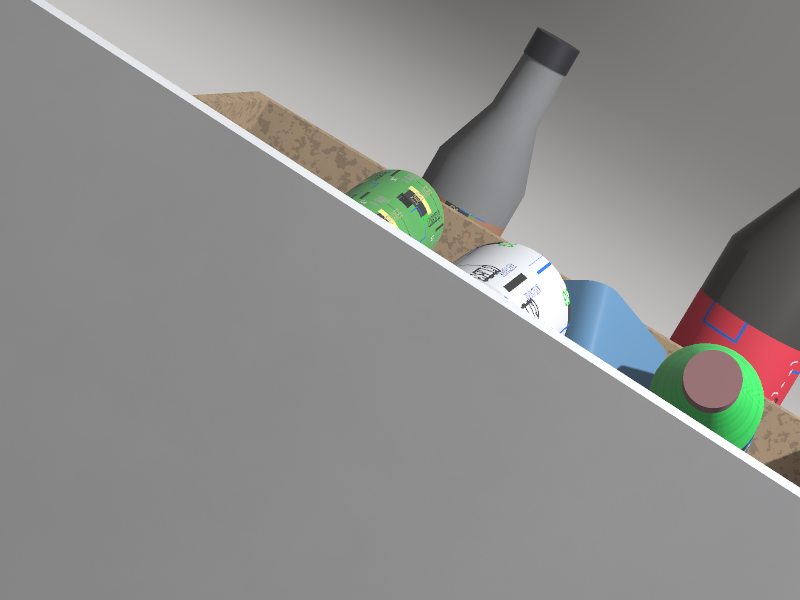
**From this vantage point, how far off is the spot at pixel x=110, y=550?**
approximately 3.8 ft

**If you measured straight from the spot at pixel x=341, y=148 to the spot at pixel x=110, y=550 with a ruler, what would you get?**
approximately 1.7 ft

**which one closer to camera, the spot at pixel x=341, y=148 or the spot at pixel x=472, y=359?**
the spot at pixel x=472, y=359

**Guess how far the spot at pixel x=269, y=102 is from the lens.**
approximately 5.3 ft

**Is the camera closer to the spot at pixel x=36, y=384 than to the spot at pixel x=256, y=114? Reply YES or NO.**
YES

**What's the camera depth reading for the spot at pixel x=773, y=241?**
approximately 5.2 ft

